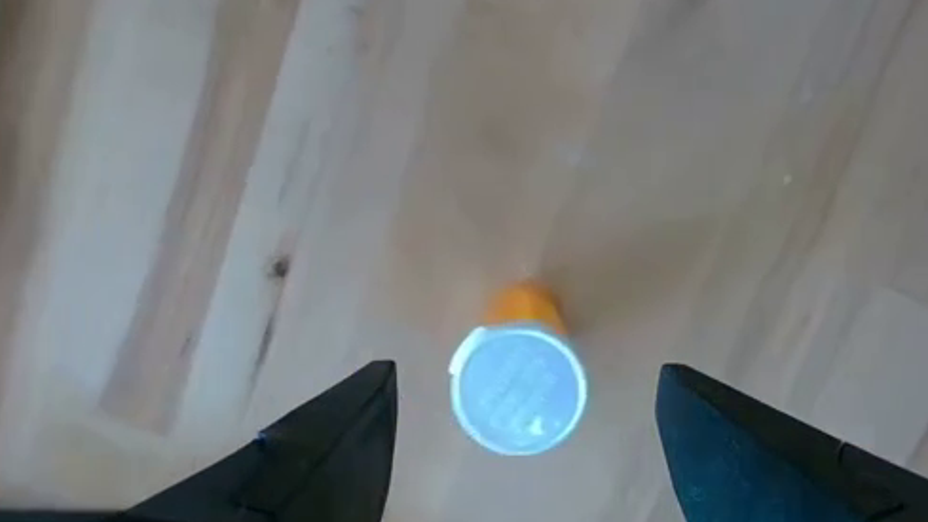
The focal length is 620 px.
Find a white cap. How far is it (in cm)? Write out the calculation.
Location: (520, 388)
Edge pixels: (451, 393), (586, 385)
Size in the image = sqrt((586 - 451)^2 + (393 - 385)^2) = 135 px
True size: about 2.8 cm
Distance = focal length * true size / size in the image = 620 * 2.8 / 135 = 12.9 cm
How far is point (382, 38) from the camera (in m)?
0.18
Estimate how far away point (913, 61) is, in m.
0.17
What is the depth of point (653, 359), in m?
0.19
